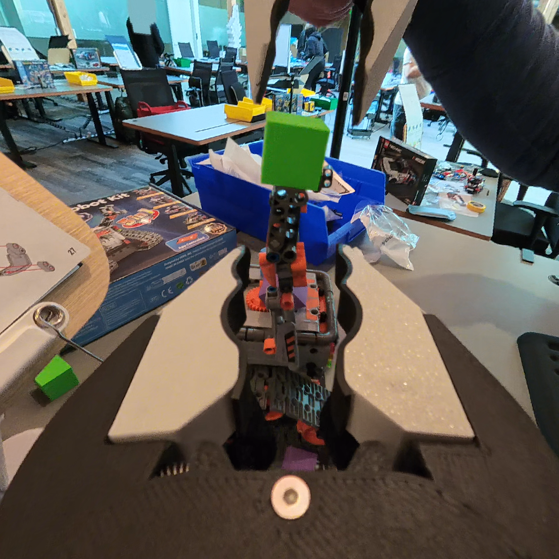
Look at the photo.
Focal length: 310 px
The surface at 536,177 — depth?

33.2 centimetres

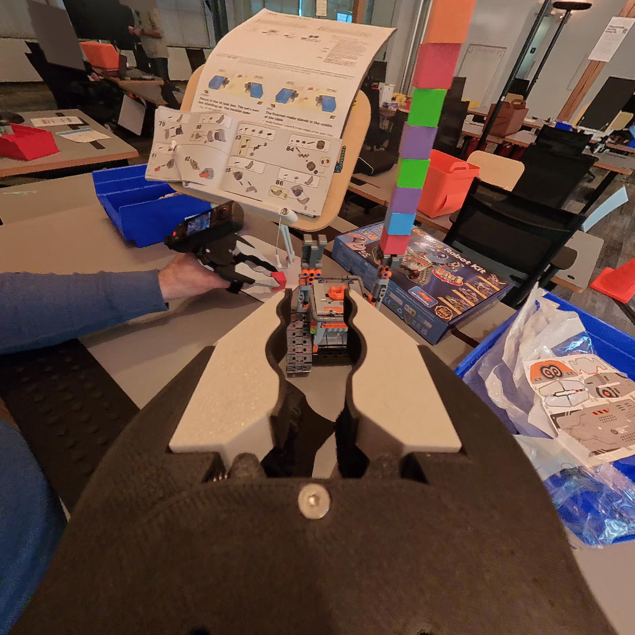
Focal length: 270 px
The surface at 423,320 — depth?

49.0 centimetres

